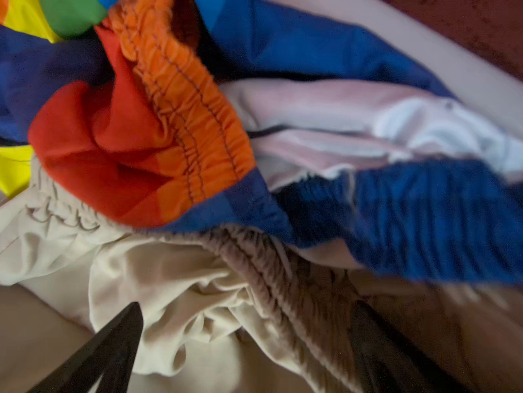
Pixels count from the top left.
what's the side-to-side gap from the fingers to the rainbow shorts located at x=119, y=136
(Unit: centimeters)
left 4.4 cm
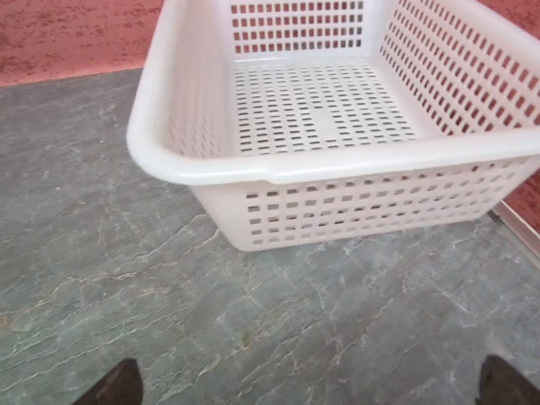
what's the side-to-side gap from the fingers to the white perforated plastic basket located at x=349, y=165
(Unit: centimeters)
right 2.1 cm
